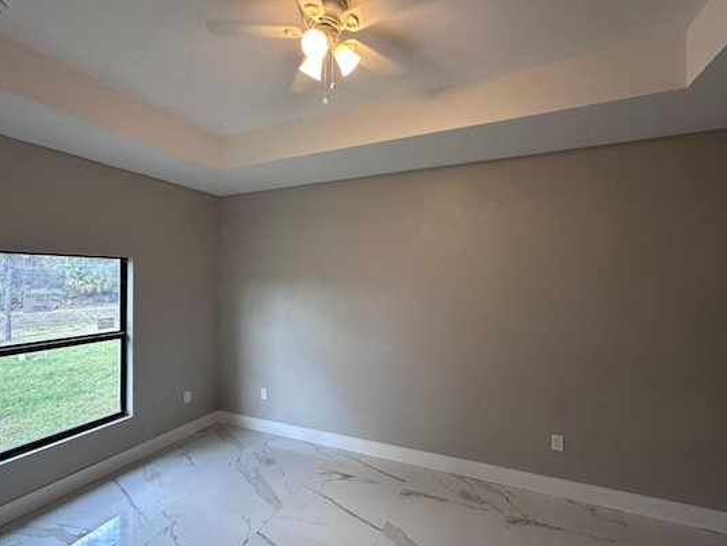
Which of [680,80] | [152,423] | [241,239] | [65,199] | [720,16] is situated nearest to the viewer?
[720,16]

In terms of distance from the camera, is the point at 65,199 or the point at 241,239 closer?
the point at 65,199

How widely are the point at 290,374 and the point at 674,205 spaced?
10.9 ft

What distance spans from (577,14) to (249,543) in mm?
3259

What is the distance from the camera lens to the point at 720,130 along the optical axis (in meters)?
2.31

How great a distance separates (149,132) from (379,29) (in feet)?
5.70

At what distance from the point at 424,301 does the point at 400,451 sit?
131 cm

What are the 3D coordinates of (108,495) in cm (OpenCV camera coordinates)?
(-182, 159, 257)

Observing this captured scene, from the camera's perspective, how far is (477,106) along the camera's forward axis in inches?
88.8

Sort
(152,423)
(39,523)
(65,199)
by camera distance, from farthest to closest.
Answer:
(152,423) → (65,199) → (39,523)

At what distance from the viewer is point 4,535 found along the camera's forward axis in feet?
7.03

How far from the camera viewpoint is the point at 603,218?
8.39 feet

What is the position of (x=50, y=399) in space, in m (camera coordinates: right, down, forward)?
(-2.29, 0.92, 2.63)

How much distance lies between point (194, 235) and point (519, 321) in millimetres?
3137

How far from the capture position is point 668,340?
94.5 inches

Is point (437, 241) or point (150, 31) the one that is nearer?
point (150, 31)

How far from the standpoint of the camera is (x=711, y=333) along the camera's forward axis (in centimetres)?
231

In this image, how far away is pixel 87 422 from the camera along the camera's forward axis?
2854 mm

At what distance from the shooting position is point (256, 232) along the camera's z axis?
3.78m

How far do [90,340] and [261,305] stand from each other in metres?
1.44

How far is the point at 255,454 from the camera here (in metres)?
3.19

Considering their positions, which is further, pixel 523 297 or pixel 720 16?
pixel 523 297

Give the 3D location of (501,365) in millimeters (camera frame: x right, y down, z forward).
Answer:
(1058, 710, 2812)
